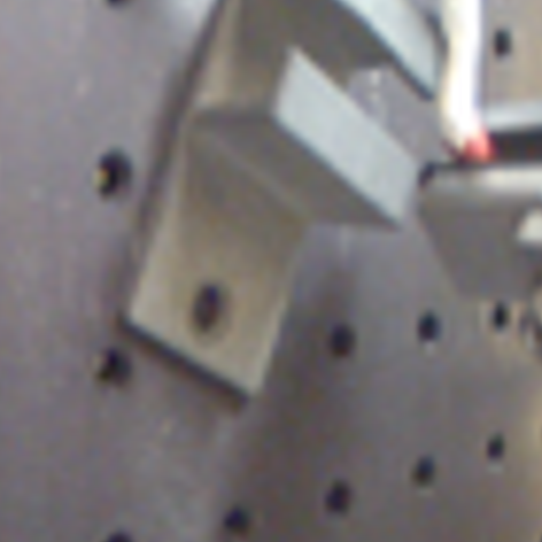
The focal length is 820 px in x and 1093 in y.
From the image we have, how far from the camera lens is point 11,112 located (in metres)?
0.12

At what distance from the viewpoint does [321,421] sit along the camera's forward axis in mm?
160

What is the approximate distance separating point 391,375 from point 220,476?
0.04 m

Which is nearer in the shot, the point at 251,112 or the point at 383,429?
the point at 251,112

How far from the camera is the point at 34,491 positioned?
12.7 centimetres

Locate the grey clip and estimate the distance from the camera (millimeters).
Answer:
(290, 127), 118 millimeters

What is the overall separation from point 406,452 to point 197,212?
6.7cm

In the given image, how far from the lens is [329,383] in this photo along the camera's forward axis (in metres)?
0.16

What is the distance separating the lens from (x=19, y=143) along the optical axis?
0.401 ft

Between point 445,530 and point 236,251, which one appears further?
point 445,530

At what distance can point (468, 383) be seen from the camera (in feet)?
0.60

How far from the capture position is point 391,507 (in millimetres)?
173

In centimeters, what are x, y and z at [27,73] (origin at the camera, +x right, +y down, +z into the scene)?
(-3.8, -2.3, 12.2)

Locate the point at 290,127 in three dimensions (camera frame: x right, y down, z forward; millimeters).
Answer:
(3, -16, 118)

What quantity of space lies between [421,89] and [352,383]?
1.98 inches

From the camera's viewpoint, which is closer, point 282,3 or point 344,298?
point 282,3

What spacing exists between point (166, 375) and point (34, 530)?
3.0cm

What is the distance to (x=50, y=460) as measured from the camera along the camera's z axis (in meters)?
0.13
